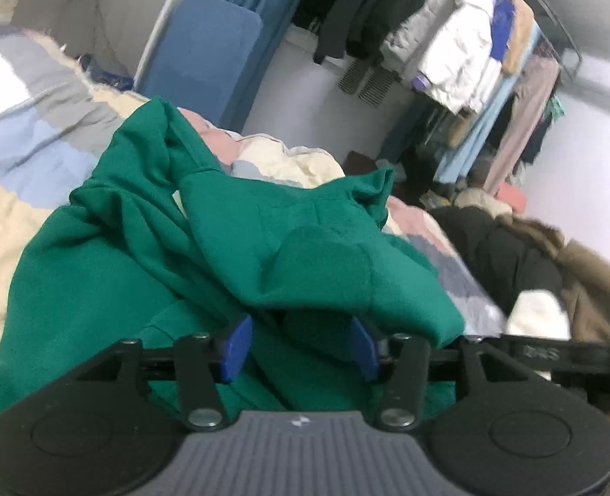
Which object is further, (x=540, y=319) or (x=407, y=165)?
(x=407, y=165)

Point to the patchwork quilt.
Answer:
(7, 146)

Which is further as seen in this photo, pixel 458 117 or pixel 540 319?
pixel 458 117

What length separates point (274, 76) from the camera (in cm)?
194.8

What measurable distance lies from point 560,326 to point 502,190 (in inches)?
62.60

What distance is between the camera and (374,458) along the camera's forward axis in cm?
5.0

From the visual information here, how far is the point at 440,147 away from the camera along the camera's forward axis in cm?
165.3

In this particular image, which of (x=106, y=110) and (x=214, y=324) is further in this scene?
(x=106, y=110)

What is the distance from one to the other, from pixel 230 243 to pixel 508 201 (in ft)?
6.991

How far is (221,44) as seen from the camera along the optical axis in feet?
3.479

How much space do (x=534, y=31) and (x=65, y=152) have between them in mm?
2102

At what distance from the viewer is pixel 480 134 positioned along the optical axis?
1462mm

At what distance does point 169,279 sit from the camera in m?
0.248

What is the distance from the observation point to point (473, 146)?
149.6cm

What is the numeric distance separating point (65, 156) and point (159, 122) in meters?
0.168

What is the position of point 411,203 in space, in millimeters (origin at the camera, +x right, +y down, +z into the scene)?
(670, -277, 1954)

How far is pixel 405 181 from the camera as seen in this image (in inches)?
80.06

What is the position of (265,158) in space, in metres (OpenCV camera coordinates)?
(-0.081, -0.183, 0.644)
